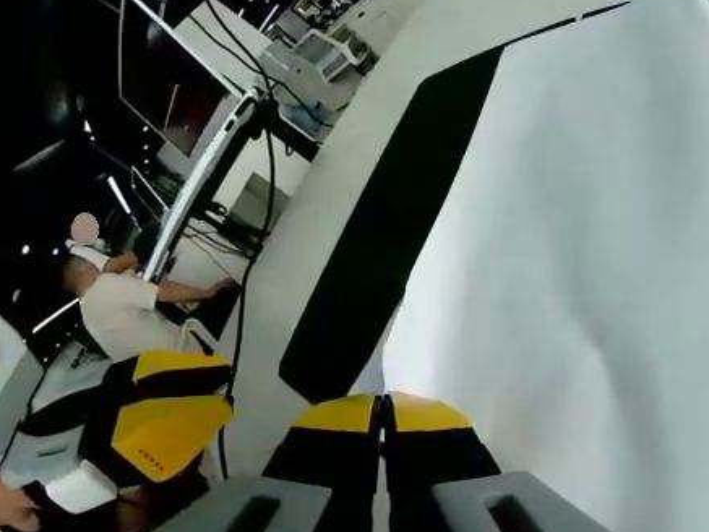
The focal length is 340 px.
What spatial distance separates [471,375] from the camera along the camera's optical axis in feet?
0.400

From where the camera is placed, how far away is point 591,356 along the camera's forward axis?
8.7cm

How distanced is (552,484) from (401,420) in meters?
0.052

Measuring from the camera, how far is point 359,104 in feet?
1.514

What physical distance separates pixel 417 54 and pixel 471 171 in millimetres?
311

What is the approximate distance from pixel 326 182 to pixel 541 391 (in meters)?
0.328

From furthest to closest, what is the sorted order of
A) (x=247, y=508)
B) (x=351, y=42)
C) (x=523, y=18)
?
(x=351, y=42), (x=523, y=18), (x=247, y=508)

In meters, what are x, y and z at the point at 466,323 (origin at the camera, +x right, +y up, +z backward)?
(0.047, -0.024, -0.137)

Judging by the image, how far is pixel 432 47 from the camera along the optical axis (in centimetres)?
36.8

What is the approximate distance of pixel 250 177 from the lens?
183.6 cm

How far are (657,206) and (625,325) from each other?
4.6 centimetres

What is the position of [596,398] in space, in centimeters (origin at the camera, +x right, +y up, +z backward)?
(7.1, -4.1, -7.8)

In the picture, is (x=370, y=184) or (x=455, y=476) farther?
(x=370, y=184)

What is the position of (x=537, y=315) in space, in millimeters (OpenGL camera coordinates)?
(66, -19, -111)

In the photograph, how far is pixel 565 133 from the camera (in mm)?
138

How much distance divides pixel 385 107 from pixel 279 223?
0.202 m

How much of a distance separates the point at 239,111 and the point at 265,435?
0.337m

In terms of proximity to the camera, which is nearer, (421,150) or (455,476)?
(455,476)

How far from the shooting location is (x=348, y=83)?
2.881 m

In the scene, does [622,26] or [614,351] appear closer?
[614,351]

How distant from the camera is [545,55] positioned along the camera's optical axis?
0.179 meters

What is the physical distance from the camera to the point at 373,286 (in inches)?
8.15

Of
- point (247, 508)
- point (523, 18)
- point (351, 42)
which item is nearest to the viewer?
point (247, 508)
